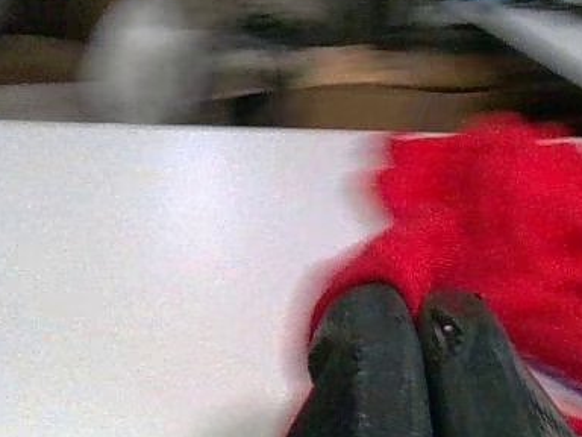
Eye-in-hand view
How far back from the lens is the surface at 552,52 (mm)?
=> Roughly 924 millimetres from the viewpoint.
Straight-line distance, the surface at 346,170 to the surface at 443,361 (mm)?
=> About 491 millimetres apart.
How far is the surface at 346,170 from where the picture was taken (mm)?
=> I'd estimate 556 millimetres.
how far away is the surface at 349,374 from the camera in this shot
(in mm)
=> The depth is 67 millimetres.
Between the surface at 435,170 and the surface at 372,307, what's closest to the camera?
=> The surface at 372,307 is in front.
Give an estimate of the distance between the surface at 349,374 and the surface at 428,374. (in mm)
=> 10 millimetres
